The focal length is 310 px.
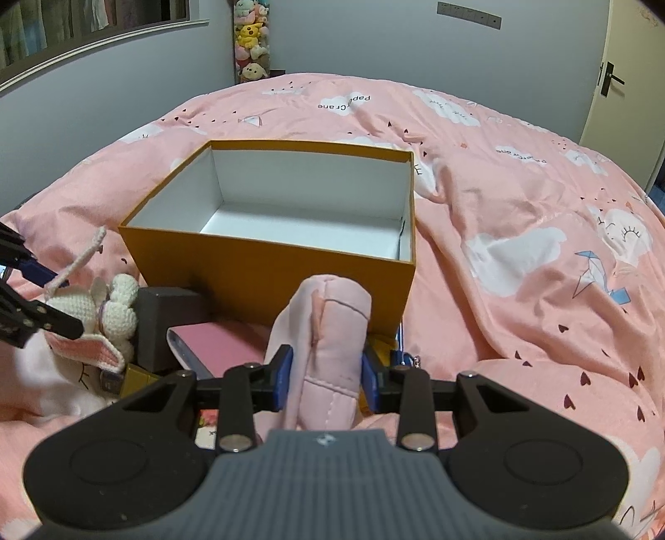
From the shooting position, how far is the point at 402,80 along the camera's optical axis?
5.921 ft

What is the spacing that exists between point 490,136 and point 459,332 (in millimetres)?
795

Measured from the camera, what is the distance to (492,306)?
12.87 inches

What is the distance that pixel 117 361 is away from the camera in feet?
0.734

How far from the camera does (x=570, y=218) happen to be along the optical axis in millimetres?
347

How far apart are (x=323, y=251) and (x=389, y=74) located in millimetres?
2145

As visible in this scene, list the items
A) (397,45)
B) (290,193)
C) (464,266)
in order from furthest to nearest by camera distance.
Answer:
(397,45) → (290,193) → (464,266)

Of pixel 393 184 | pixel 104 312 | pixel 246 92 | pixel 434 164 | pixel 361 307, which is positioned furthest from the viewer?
pixel 246 92

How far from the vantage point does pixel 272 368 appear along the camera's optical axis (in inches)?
4.18

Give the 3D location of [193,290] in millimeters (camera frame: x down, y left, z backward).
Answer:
(12, 149, -320)

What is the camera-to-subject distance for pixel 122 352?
0.234m

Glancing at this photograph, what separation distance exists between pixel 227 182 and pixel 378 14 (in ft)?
6.539

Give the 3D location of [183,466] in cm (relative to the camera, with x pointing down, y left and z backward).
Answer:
(3.5, 2.7, -4.6)

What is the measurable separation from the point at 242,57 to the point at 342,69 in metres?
0.754

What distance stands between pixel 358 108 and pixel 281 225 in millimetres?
553

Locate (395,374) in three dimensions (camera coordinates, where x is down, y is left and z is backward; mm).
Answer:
(31, -22, -98)

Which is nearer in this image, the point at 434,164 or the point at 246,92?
the point at 434,164

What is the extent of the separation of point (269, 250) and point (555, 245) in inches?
13.03

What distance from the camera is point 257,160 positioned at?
426 millimetres

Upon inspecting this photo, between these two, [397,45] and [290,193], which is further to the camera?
[397,45]

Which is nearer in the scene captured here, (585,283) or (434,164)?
(585,283)

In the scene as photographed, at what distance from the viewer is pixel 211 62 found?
165.5cm

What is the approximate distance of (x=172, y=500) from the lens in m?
0.038
